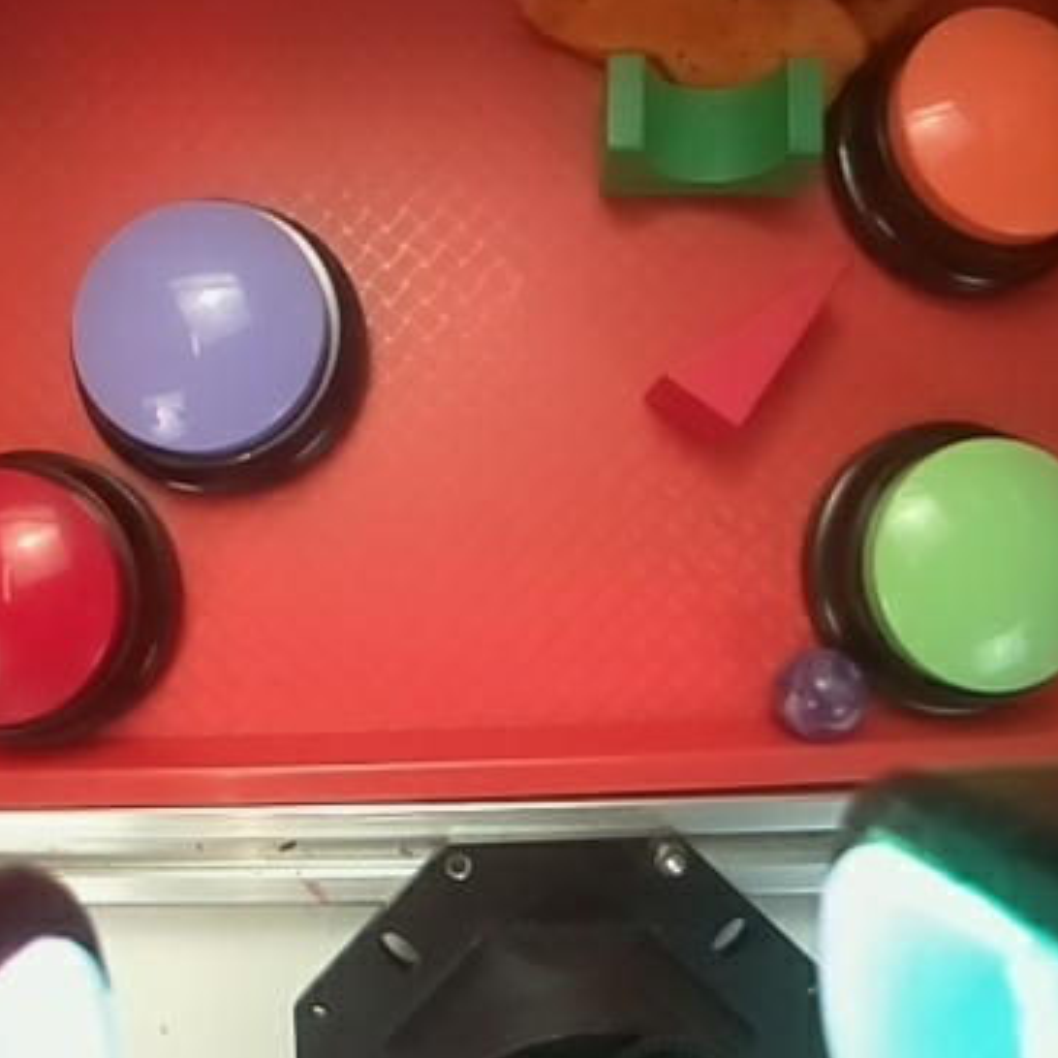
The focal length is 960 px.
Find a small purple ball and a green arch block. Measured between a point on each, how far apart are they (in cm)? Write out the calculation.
Small purple ball: pixel (821, 690), depth ~ 26.9 cm
Green arch block: pixel (713, 129), depth ~ 27.9 cm
Offset in the image plane ~ 16.7 cm
Depth offset = 27.9 - 26.9 = 1.0 cm
Straight-line distance = sqrt(offset in the image plane**2 + depth offset**2) = sqrt(16.7**2 + 1.0**2) = 16.7 cm
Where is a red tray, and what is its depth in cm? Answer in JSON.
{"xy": [472, 661], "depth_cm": 28.9}
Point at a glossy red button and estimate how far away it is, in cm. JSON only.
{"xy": [13, 600], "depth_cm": 25.9}
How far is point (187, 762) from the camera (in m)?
0.28
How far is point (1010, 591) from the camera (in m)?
0.25
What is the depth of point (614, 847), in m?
0.27
